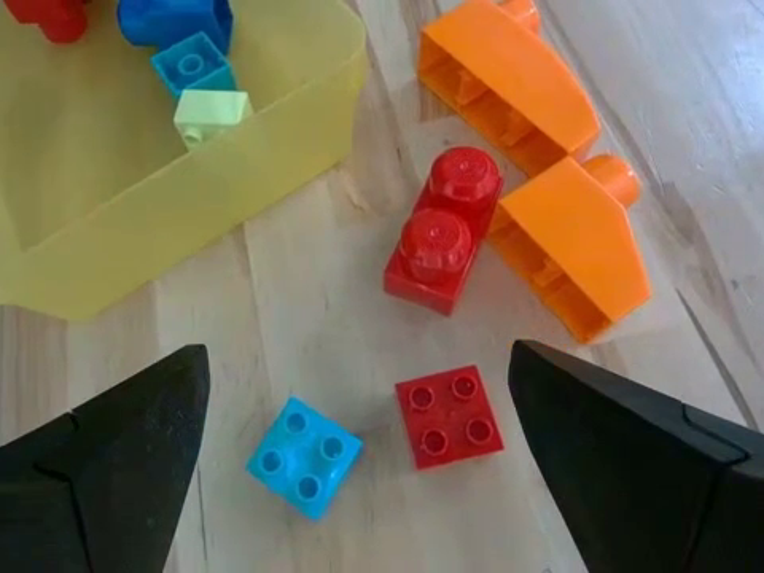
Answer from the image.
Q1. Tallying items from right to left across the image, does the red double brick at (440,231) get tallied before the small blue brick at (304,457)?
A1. yes

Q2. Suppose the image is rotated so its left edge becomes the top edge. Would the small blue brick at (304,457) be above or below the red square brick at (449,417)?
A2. above

